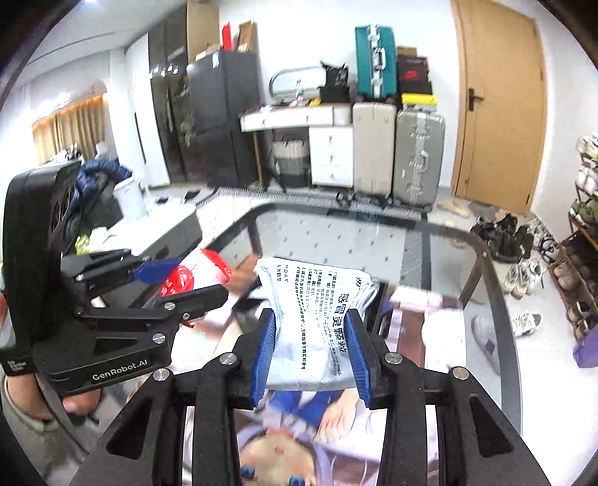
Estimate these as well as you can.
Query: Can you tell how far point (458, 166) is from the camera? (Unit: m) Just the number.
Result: 1.62
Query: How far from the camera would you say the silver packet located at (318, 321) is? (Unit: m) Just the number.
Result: 0.12
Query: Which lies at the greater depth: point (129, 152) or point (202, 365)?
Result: point (129, 152)
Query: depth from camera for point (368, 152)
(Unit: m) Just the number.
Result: 1.48
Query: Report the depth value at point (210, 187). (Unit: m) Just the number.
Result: 2.24
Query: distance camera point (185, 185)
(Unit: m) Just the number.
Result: 2.45
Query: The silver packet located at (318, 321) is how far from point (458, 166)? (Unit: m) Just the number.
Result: 2.18
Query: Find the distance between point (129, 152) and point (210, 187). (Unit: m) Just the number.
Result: 1.65
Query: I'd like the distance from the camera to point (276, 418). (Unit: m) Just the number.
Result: 0.22
